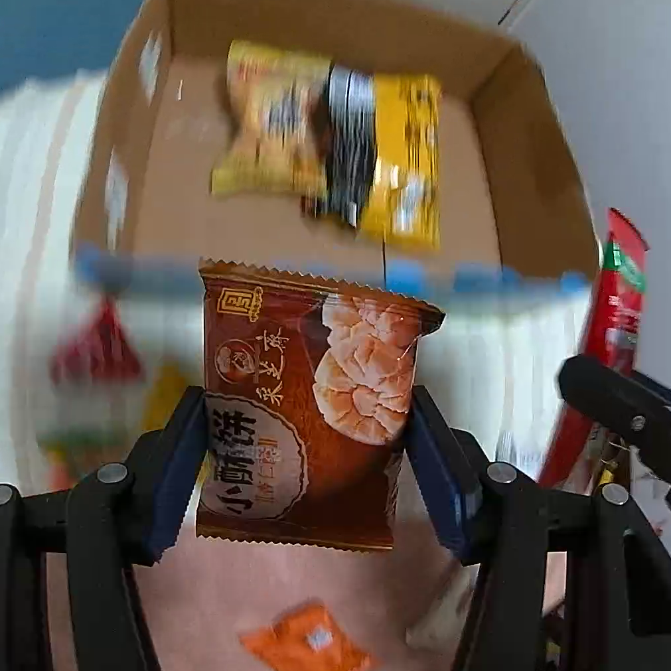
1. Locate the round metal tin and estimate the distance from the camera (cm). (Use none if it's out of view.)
none
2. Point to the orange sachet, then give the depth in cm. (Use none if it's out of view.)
308,641, 24.5 centimetres
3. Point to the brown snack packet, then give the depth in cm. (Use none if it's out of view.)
308,400, 9.7 centimetres
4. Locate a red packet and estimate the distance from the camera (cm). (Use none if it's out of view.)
96,354, 25.6 centimetres
